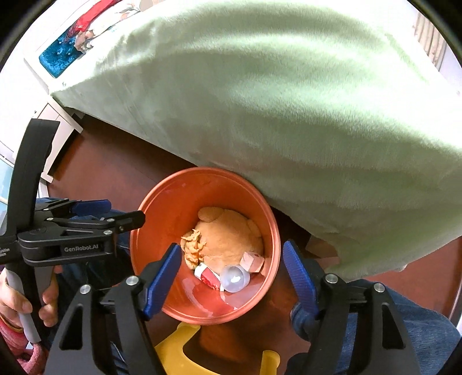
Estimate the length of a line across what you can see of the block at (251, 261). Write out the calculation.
True size ≈ 4.3 cm
Opposite edges: (247, 271), (256, 253)
Apparent size = sqrt((256 - 247)^2 + (271 - 253)^2) = 20 px
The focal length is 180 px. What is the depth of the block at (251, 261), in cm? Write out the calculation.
Depth = focal length * true size / apparent size = 180 * 4.3 / 20 = 38.7 cm
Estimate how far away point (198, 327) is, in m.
0.420
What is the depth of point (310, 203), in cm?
18.3
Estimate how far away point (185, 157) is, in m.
0.311
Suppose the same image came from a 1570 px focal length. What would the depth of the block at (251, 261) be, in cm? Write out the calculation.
Depth = focal length * true size / apparent size = 1570 * 4.3 / 20 = 337.6 cm
